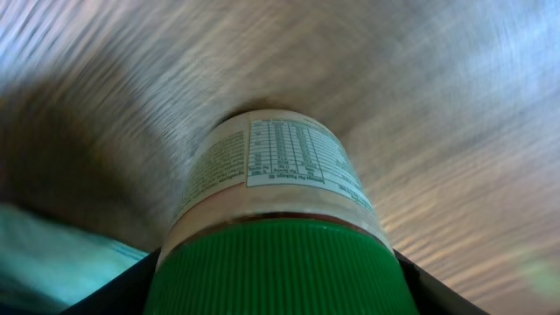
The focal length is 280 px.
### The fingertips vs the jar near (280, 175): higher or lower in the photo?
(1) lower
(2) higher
(1)

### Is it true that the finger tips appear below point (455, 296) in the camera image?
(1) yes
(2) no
(2)

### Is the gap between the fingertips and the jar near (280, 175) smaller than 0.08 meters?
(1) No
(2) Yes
(2)

